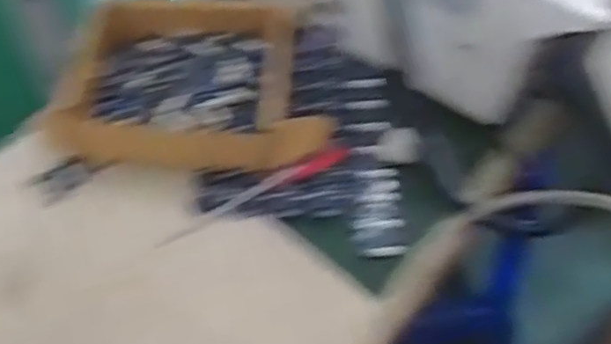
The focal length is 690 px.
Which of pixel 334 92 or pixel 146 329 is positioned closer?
pixel 146 329

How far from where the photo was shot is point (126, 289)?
47.1 cm

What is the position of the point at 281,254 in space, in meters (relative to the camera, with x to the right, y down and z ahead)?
(-0.018, 0.061, 0.514)

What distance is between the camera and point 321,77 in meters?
0.577

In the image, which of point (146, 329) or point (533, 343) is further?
point (533, 343)

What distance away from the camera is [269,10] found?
0.577 meters

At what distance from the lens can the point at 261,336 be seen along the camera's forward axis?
1.642 feet

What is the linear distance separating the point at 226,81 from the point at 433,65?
166 millimetres

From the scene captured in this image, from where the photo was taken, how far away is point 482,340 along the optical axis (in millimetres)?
1269

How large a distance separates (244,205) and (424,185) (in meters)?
0.137

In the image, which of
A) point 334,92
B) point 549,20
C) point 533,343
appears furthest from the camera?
point 533,343

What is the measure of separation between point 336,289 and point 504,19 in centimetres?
22.3

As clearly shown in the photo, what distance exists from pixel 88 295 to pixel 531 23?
34.7 centimetres

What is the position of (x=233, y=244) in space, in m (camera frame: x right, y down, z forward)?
(-0.053, 0.053, 0.508)

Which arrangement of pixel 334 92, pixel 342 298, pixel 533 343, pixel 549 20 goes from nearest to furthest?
pixel 549 20, pixel 342 298, pixel 334 92, pixel 533 343

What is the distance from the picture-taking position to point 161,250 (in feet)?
1.612

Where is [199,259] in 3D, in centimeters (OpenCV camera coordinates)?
(-7.7, 6.4, 49.9)

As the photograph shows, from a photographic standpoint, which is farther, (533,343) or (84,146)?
(533,343)

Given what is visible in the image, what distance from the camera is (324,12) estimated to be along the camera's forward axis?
1.918 feet

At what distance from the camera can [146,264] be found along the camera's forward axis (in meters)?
0.483

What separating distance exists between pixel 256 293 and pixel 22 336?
0.535ft

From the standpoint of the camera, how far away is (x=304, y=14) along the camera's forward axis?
0.585 meters

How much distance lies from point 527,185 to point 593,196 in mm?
243
